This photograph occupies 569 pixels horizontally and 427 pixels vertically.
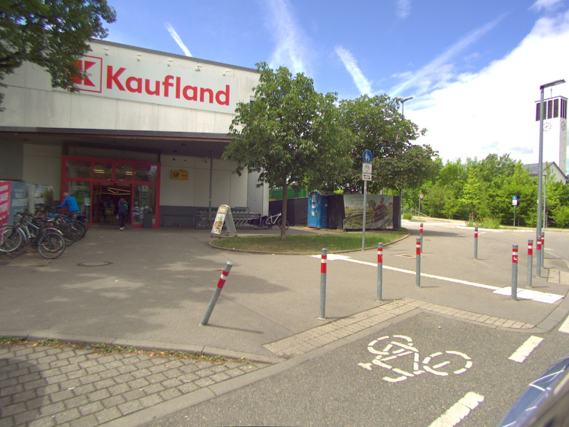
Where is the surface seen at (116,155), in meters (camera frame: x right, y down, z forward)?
(-9.97, -3.28, 20.15)

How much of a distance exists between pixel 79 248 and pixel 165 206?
1085 cm

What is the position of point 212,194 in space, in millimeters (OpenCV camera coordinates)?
(-4745, -1208, 22698)

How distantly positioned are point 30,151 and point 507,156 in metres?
59.8

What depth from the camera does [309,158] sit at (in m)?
14.1

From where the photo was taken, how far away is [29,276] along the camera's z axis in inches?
258

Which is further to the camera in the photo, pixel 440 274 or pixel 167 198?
pixel 167 198

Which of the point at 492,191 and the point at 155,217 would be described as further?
the point at 492,191

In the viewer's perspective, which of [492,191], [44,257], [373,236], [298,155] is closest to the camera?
[44,257]

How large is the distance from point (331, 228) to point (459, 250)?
8938mm

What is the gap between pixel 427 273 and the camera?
8.30m

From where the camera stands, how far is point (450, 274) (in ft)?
27.1

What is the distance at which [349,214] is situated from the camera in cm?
1948

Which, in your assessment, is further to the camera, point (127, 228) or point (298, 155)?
point (127, 228)

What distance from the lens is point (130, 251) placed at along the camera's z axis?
1045cm

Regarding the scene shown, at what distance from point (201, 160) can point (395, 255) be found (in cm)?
1521

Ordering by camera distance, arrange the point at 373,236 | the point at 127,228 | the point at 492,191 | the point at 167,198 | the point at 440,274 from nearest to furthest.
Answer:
the point at 440,274
the point at 373,236
the point at 127,228
the point at 167,198
the point at 492,191

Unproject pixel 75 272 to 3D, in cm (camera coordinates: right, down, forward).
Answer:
(-440, 120, 714)

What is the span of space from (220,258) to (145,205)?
37.4 feet

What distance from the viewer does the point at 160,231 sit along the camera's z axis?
54.1ft

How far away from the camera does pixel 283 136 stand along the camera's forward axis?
12245 millimetres

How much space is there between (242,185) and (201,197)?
2868mm

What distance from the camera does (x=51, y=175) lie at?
18.7 meters
